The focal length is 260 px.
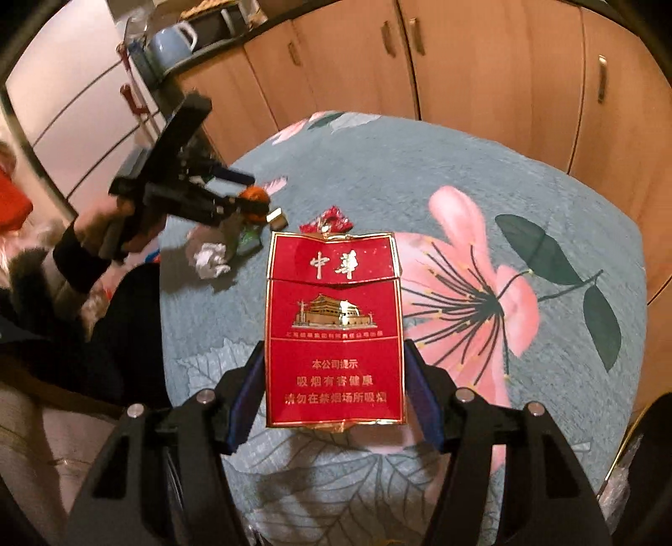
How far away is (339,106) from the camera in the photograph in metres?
0.751

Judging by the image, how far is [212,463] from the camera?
0.045 metres

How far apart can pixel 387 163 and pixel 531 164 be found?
0.183 metres

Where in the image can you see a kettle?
[172, 40]

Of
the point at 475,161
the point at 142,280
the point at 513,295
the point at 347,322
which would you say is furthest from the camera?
the point at 142,280

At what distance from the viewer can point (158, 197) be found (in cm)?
17.8

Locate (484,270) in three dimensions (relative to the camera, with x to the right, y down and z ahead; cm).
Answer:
(11.4, -0.6, 17.7)

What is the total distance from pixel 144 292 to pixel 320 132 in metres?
0.377

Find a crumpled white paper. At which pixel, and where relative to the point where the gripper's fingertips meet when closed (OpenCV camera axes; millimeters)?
(212, 260), offset (-120, -54, 96)

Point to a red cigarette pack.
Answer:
[334, 327]

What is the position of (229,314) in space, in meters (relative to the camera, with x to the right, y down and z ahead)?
(-0.098, 0.032, 0.221)

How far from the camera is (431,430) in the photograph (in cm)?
6.9

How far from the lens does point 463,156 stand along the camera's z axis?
258 mm

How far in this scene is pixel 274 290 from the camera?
110 millimetres

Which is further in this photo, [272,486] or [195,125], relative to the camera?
[195,125]

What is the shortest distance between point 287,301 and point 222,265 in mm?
151

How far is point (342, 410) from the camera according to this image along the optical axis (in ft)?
0.322

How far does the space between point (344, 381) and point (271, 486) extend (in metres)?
0.105

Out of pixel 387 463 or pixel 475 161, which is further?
pixel 475 161

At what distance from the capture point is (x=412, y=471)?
4.53 inches
